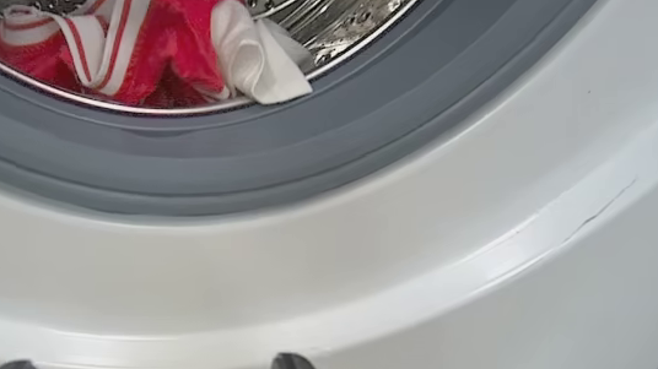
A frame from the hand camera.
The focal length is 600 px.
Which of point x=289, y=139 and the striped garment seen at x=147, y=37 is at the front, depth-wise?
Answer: point x=289, y=139
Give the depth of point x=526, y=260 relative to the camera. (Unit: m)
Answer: 0.285 m
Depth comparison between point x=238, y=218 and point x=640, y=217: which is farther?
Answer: point x=640, y=217
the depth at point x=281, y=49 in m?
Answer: 0.290 m
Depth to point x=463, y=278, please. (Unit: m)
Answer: 0.284 m
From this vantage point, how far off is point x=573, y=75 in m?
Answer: 0.258 m
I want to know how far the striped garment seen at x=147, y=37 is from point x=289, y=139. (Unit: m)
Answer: 0.099 m
